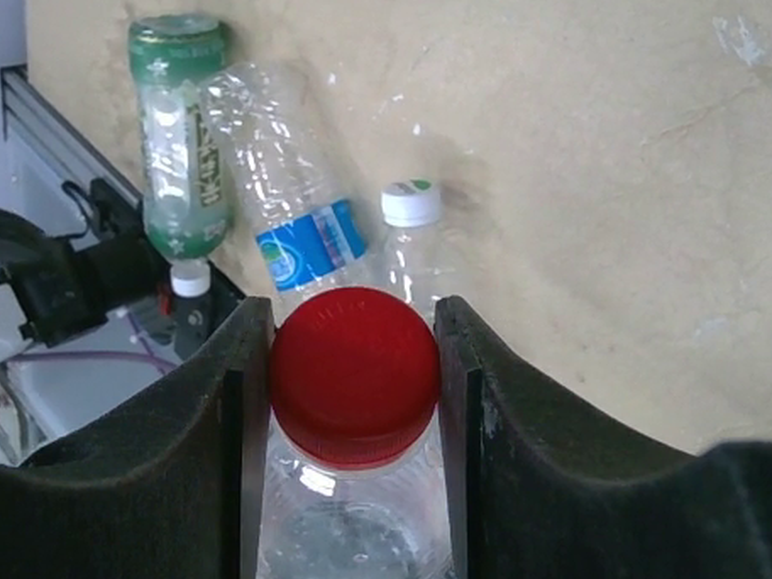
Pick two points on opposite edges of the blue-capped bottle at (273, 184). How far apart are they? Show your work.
Real span ≈ 6.2 cm
Endpoints: (239, 196), (328, 165)
Span in the image = √((328 − 239)² + (196 − 165)²) = 94 px
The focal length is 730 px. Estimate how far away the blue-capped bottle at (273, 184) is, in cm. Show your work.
Distance = focal length × real span / span in the image = 730 × 6.2 / 94 = 48.1 cm
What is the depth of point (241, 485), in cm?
9.8
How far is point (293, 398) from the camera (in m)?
0.128
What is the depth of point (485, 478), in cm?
9.0
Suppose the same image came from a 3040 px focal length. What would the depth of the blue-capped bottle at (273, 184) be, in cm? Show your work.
Distance = focal length × real span / span in the image = 3040 × 6.2 / 94 = 200.5 cm
